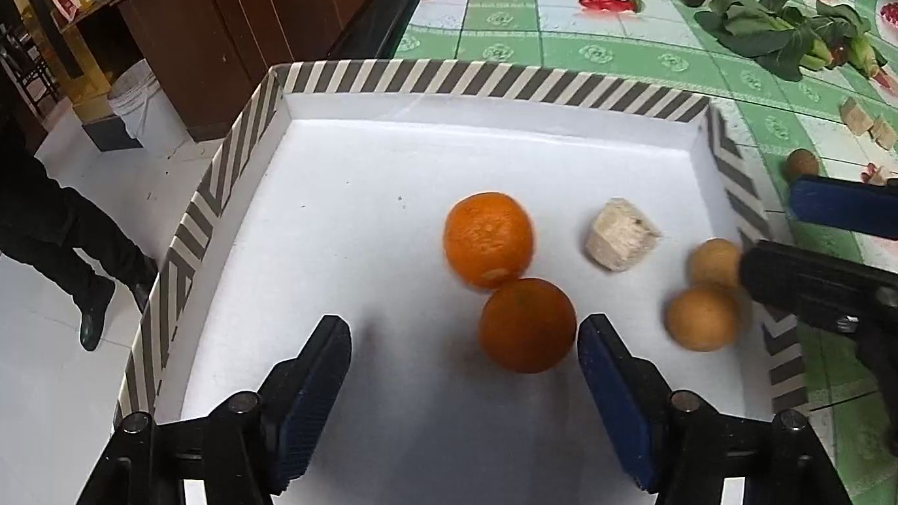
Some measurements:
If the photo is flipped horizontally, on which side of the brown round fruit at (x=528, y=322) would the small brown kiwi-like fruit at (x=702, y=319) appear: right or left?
Left.
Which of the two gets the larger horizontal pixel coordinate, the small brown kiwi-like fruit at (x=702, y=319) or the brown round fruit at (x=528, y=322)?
The small brown kiwi-like fruit.
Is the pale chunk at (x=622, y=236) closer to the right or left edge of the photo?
Right.
